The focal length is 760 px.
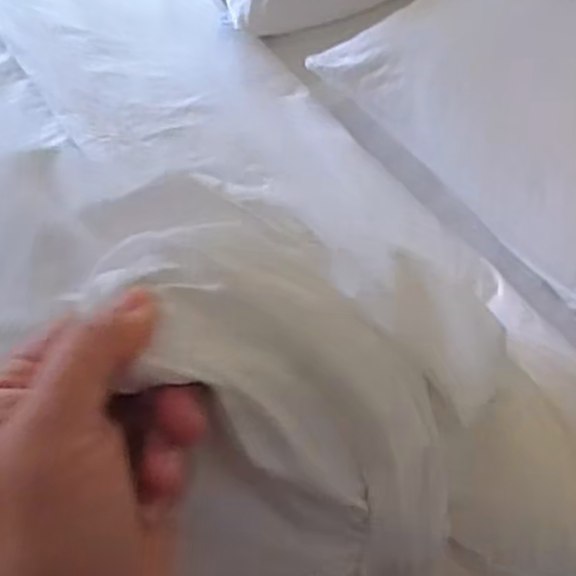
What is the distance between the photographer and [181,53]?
1273 millimetres

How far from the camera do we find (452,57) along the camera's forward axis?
1073 mm

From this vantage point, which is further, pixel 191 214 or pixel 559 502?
pixel 559 502

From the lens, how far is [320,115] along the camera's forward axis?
1207mm

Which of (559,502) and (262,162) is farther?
(262,162)

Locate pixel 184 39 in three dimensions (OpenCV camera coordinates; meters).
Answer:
(-0.179, -0.435, 1.289)

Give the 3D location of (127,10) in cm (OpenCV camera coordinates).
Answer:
(-29.4, -51.2, 135.9)

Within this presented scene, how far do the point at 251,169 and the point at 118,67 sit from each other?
345 mm

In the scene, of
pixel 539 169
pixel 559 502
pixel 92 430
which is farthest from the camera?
pixel 539 169

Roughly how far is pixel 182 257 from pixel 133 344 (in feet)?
0.148

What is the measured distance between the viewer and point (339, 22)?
4.422 feet

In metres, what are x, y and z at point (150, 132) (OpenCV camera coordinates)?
(-0.212, -0.242, 1.153)

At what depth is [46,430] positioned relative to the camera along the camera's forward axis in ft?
0.730

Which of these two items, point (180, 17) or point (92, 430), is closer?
point (92, 430)

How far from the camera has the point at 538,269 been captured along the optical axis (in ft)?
3.444

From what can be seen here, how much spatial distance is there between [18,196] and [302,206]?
714mm

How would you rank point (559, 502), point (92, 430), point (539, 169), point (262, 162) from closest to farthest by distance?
point (92, 430) < point (559, 502) < point (539, 169) < point (262, 162)

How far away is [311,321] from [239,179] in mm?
820

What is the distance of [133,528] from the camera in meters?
0.235

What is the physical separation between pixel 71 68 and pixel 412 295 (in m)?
1.043

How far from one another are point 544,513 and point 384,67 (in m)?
0.816

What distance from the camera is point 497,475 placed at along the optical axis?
408 mm

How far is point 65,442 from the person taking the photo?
0.222 metres
